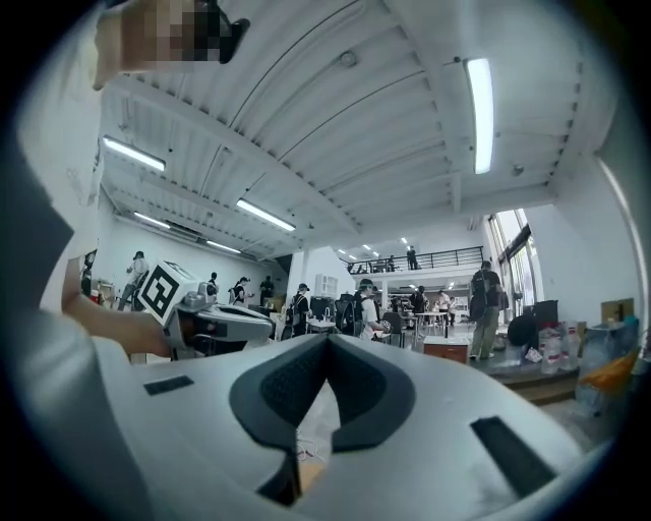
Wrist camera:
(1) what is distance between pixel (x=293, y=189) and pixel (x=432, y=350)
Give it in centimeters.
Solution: ~301.3 cm
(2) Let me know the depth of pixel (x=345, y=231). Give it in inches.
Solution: ~137.0 in
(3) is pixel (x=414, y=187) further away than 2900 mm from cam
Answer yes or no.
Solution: no
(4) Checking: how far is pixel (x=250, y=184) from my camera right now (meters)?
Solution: ~2.298 m
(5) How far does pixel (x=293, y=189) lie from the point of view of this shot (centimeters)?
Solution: ~211.2 cm
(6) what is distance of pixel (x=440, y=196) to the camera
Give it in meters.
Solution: ~2.080 m
